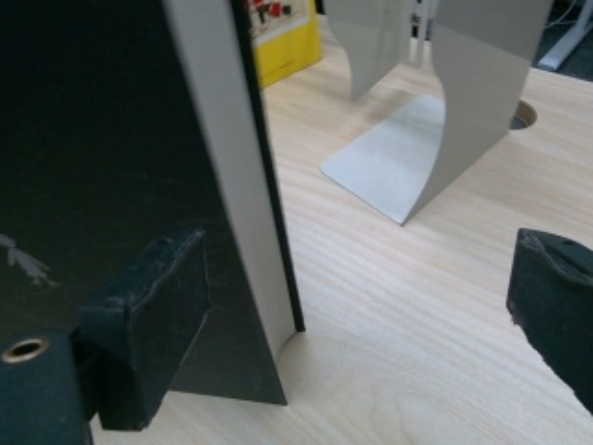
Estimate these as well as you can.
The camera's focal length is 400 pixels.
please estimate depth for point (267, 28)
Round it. ~36 cm
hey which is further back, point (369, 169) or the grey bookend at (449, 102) point (369, 169)
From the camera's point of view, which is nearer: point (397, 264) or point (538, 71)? point (397, 264)
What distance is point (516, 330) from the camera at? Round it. ~21 cm
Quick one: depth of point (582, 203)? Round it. ~26 cm
